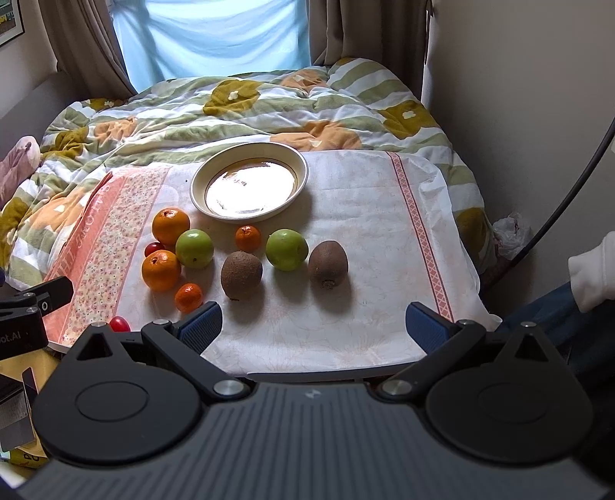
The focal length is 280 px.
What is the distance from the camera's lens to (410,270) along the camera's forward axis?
377 mm

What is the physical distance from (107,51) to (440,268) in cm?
188.2

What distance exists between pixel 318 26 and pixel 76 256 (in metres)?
1.37

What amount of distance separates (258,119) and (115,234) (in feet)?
2.25

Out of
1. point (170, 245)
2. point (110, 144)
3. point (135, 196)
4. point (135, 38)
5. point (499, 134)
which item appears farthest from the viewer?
point (135, 38)

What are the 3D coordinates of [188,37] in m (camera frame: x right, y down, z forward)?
(-0.718, -1.160, 1.267)

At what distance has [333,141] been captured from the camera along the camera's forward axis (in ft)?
2.80

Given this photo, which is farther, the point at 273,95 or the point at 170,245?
the point at 273,95

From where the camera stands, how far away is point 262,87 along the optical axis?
1.03m

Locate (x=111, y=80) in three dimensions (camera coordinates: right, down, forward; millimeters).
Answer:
(-1202, -937, 1221)

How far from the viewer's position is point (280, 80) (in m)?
1.21

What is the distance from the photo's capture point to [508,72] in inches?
26.36

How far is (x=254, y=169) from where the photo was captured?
1.685 feet

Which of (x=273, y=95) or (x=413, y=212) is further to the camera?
(x=273, y=95)

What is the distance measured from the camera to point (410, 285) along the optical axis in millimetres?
362

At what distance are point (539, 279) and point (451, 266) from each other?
23.85 inches

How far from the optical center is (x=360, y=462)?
36mm
